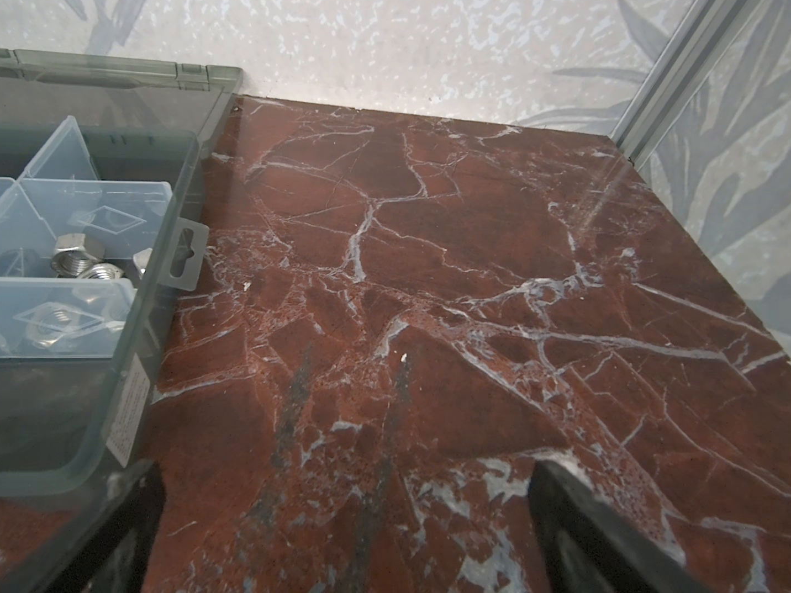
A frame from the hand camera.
Report fingertip-to-nut near [77, 251] range. [centimeters] Roughly is fine. Answer in a sentence.
Distance is 19 centimetres.
